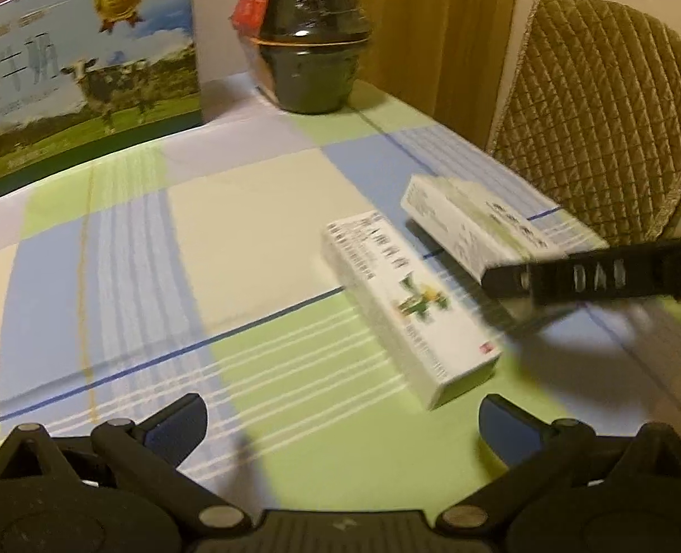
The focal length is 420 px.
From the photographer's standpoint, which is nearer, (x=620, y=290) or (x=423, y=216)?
(x=620, y=290)

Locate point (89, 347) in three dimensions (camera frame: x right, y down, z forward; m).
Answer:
(-0.149, 0.040, 0.212)

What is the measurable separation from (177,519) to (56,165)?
43.2 cm

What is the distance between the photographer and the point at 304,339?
0.738ft

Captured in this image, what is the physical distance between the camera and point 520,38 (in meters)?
0.736

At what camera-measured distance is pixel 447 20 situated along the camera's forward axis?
67.2cm

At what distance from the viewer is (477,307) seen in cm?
24.5

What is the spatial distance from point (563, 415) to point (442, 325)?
0.277 feet

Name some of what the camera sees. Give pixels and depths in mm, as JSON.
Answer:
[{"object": "longer herbal box", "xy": [408, 309], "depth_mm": 207}]

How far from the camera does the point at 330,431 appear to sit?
18.5 centimetres

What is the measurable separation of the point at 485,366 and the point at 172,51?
0.396 meters

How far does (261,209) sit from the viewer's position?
0.311 meters

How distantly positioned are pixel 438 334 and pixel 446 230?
7.7cm

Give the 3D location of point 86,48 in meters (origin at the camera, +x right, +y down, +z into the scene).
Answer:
(-0.242, -0.222, 0.299)

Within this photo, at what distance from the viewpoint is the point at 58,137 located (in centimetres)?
33.8

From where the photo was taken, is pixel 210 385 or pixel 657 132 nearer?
pixel 210 385

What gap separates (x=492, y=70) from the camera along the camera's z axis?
812mm

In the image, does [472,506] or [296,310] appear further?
[296,310]
